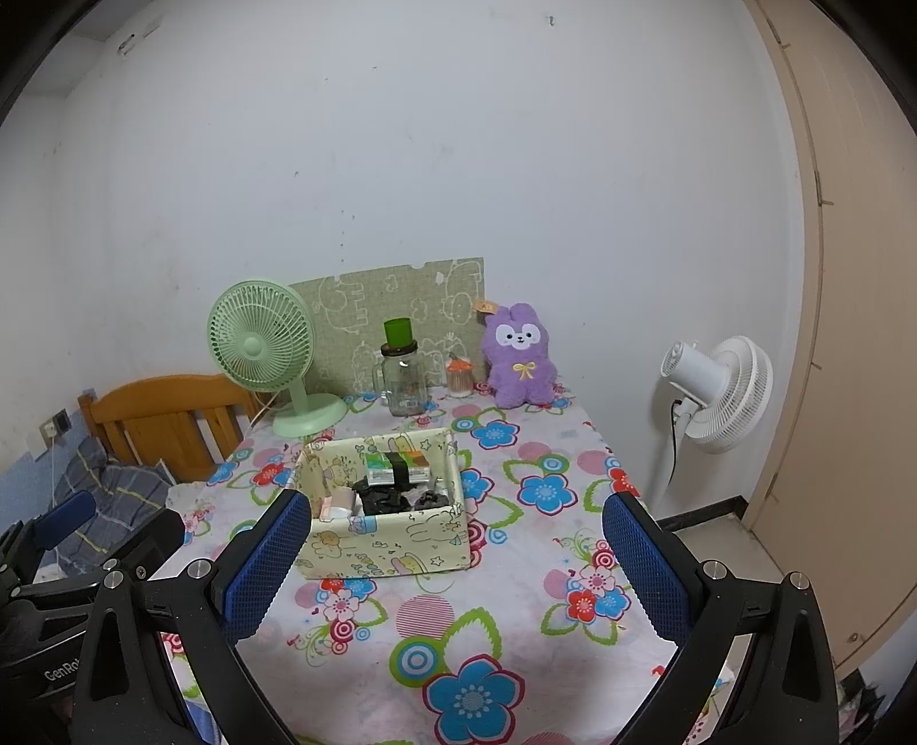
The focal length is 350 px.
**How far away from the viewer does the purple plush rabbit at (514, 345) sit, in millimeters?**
The camera is 673 mm from the purple plush rabbit at (514, 345).

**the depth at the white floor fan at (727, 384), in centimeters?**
Its depth is about 61.0 cm.

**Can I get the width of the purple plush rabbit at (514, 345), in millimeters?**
Something like 119 mm.

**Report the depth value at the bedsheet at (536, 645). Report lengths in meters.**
Close to 0.254 m.

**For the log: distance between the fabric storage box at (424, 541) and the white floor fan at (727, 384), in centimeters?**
About 71.1 cm.

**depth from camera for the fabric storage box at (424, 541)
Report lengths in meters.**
0.321 m from the camera.

